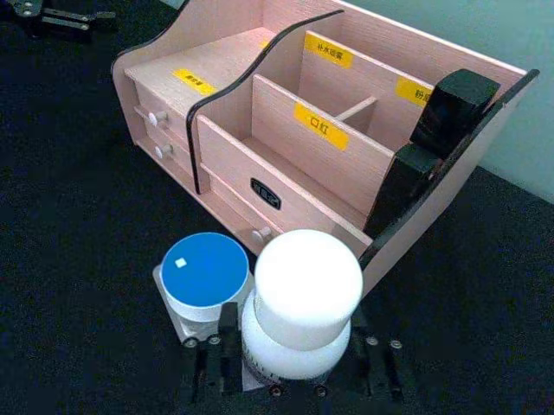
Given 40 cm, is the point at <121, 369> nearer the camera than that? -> Yes
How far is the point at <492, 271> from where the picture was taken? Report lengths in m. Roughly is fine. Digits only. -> 0.29
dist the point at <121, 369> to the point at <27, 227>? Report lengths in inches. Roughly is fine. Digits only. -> 6
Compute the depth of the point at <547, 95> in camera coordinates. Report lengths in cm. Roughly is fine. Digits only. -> 32
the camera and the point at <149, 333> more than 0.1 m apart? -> Yes
